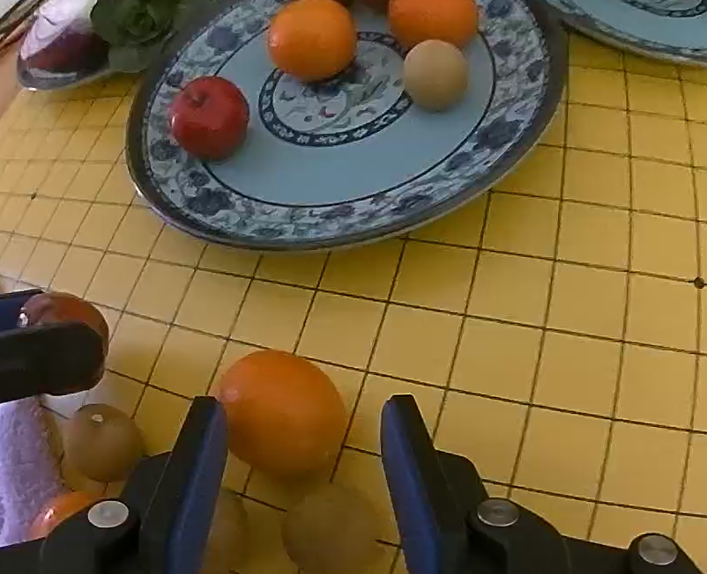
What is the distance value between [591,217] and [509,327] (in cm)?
4.6

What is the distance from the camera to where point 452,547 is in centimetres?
7.5

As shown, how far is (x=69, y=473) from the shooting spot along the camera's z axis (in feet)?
0.524

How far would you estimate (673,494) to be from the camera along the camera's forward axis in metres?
0.117

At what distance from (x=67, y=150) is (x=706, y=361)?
0.940 ft

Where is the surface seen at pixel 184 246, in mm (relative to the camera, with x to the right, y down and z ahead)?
(-62, -15, 193)

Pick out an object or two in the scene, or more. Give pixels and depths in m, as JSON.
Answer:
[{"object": "kiwi", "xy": [331, 528], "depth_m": 0.118}, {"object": "loose orange", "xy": [285, 412], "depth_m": 0.127}]

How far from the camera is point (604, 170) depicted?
0.542ft

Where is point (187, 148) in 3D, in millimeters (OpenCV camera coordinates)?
(-61, -51, 189)

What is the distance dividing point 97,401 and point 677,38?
0.266 meters

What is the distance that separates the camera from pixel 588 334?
14.3 centimetres

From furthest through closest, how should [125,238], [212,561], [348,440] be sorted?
[125,238] → [348,440] → [212,561]

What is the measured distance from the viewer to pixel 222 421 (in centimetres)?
11.1

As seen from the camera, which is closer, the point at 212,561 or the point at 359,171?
the point at 212,561

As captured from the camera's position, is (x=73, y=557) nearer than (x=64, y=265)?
Yes

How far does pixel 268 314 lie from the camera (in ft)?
0.561

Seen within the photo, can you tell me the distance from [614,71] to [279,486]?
19.0 cm

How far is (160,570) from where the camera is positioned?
6.8 centimetres
